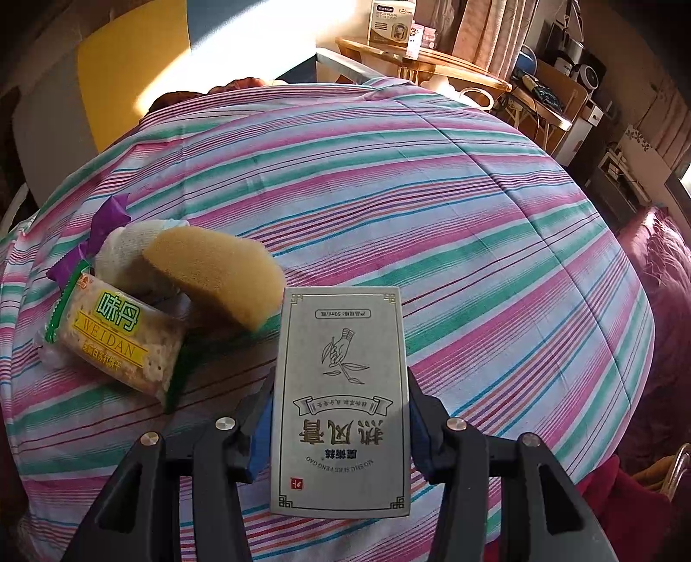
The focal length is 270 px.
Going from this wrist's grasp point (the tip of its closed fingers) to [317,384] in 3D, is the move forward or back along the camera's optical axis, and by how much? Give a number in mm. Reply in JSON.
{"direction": "back", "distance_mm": 32}

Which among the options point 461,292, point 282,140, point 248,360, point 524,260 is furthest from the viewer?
point 282,140

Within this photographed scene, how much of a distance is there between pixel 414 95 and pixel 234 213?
1.423 feet

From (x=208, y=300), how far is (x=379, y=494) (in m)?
0.113

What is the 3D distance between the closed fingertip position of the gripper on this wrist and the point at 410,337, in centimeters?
5.4

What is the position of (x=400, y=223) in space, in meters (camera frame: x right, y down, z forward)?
(0.049, -0.064, 0.204)

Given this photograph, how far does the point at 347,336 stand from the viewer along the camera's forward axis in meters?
0.108

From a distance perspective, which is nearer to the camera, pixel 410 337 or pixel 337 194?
pixel 410 337

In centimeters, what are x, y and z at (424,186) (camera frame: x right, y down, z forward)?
(8.1, -11.0, 22.7)

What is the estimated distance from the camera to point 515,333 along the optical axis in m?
0.164

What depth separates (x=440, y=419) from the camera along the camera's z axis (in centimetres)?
8.0

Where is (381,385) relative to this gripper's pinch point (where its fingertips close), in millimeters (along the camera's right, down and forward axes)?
(15, -5, -32)

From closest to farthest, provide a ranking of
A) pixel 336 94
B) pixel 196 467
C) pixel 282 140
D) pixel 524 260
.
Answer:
pixel 196 467, pixel 524 260, pixel 282 140, pixel 336 94

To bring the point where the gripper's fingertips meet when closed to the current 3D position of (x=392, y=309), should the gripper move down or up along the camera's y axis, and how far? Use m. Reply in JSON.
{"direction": "up", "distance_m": 0.033}

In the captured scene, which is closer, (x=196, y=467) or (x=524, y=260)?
(x=196, y=467)

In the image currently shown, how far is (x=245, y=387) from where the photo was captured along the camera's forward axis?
138 mm

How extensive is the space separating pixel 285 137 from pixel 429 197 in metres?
0.172

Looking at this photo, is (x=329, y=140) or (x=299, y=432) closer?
(x=299, y=432)

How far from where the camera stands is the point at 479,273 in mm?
184

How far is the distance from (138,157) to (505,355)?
43.1 cm

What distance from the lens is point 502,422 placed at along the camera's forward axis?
0.133 m

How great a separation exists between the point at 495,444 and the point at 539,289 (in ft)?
0.581

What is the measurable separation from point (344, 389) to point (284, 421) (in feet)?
0.085

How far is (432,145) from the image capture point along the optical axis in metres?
0.271

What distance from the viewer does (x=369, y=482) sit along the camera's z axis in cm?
7.9

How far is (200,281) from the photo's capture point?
110 mm

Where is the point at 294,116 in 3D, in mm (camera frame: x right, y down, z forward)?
(-58, -241, 280)
